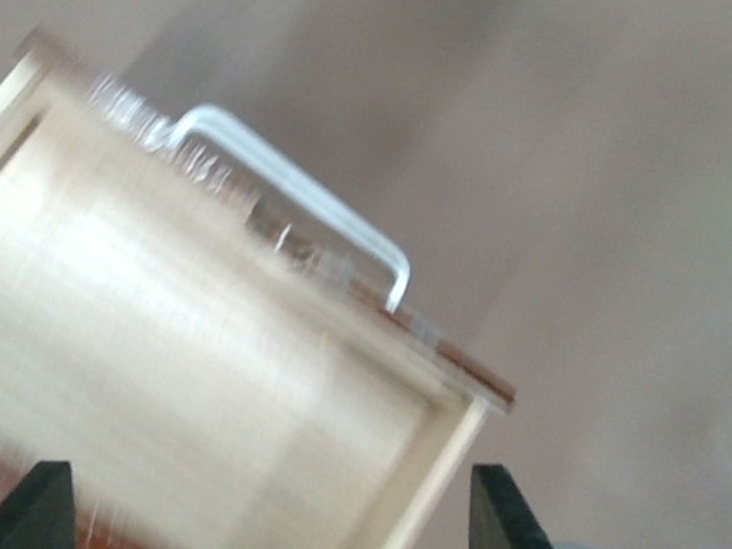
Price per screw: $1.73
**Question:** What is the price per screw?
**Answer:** The price per screw is $1.73.

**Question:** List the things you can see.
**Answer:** wooden drawer, metal handle, gripper fingers, plain brownish-grey surface

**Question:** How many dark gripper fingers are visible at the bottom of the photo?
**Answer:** There are two dark gripper fingers.

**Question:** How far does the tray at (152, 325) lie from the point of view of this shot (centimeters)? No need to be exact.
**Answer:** The tray at (152, 325) has a depth from the camera of 39 centimetres.

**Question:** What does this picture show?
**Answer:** A blurry view down at an open, empty wooden drawer with a metal handle, with dark gripper fingers at the bottom edge.

